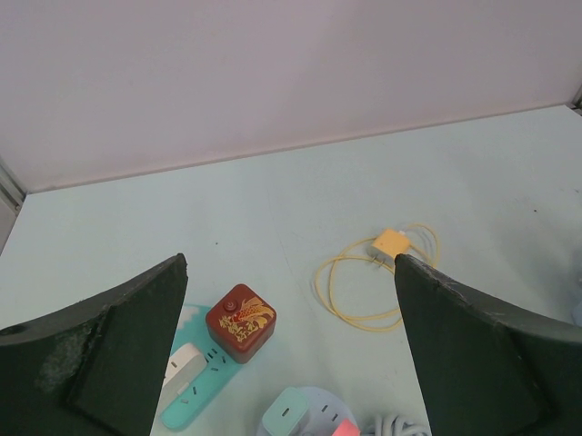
> Counting pixel rows from the top of the image, which of the teal strip near [195, 390] or the red cube near [240, 322] has the higher row index?
the teal strip
> Gripper's leading side when heading for the teal strip near [195, 390], camera view: left or right?
left
> Suppose a hand presses on the camera-view right side of the teal strip near [195, 390] and shoves it sideways; will the teal strip near [195, 390] go away from the gripper or toward the gripper?
away from the gripper
